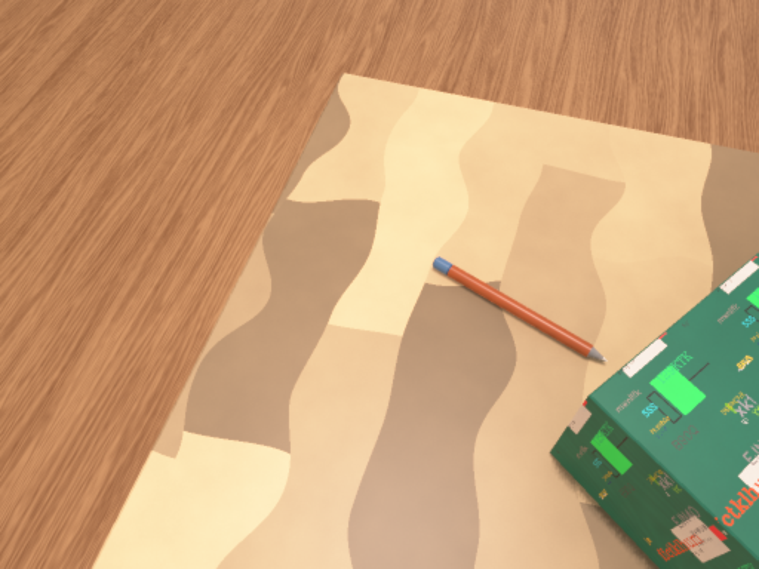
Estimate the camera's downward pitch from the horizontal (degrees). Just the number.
56

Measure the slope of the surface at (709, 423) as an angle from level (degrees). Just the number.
0

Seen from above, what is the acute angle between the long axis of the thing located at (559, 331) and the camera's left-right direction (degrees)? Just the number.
37

